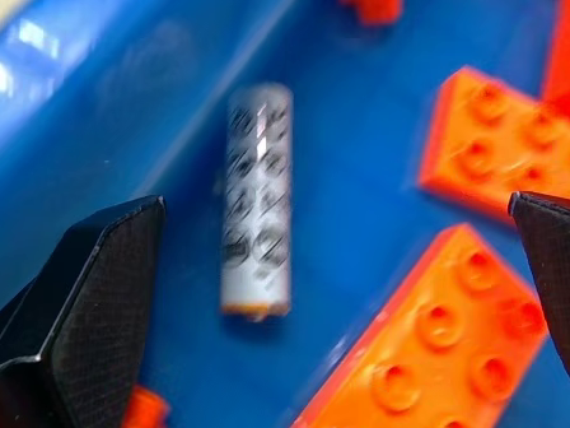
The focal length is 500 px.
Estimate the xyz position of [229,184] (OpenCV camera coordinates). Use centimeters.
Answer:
(-1.2, -0.6, 10.5)

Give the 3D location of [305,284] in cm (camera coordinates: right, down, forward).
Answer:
(0.4, 1.5, 11.0)

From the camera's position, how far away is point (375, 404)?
3.88 inches

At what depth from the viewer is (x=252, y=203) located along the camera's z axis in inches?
3.94

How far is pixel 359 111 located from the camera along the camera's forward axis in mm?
125

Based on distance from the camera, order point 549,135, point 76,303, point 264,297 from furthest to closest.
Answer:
1. point 549,135
2. point 264,297
3. point 76,303

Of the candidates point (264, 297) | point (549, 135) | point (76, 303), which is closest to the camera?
point (76, 303)

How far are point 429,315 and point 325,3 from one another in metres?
0.081

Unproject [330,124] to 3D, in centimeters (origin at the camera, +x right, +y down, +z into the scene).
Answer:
(1.1, -2.2, 12.2)

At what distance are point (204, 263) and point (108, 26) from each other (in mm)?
54

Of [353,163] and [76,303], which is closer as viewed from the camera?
[76,303]

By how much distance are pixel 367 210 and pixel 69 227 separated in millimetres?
66

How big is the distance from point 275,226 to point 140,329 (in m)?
0.032

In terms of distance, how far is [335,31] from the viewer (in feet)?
0.423

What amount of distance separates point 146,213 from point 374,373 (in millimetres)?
53

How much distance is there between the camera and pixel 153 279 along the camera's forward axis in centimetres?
9.0

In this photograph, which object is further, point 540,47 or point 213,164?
point 540,47

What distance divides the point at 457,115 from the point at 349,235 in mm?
40

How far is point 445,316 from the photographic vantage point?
10.7cm

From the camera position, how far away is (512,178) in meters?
0.120

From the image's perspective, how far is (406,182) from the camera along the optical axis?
12.3 centimetres

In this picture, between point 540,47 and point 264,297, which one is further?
point 540,47

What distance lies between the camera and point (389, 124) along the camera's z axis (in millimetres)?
126
